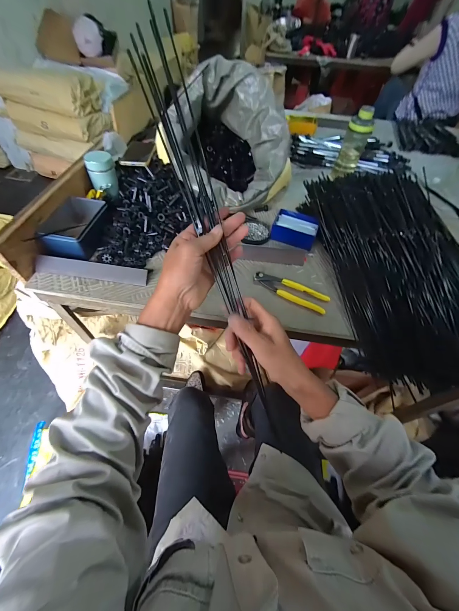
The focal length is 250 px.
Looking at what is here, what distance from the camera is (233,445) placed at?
106.2 cm

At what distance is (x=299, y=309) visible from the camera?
50.8 centimetres

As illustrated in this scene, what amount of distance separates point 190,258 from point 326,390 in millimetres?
229

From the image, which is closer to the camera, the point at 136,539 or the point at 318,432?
the point at 136,539

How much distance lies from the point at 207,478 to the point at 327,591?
0.359 metres

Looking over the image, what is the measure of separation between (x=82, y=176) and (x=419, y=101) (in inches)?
104.04

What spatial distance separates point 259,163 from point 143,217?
34.1 cm

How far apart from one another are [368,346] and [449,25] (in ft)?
8.703

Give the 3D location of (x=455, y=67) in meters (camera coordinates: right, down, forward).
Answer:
(1.639, -1.735, 1.787)

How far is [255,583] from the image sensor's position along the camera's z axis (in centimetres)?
19.8

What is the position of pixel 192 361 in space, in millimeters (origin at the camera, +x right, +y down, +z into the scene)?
(-173, 261, 1152)

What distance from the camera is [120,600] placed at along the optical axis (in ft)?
0.595

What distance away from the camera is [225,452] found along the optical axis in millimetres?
1052

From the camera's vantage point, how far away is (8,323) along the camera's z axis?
140.3 cm

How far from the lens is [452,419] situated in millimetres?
1095

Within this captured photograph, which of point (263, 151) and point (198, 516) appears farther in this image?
point (263, 151)

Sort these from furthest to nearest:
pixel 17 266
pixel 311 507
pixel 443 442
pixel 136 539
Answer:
pixel 443 442 → pixel 17 266 → pixel 311 507 → pixel 136 539

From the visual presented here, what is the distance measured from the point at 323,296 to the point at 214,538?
1.496ft

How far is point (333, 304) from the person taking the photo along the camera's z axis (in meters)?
0.529

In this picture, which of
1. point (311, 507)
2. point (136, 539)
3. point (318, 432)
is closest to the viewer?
point (136, 539)

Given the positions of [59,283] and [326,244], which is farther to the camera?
[326,244]

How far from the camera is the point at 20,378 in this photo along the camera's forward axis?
1.244 metres

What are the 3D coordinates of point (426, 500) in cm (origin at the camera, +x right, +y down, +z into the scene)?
(19.8, 19.6, 24.7)
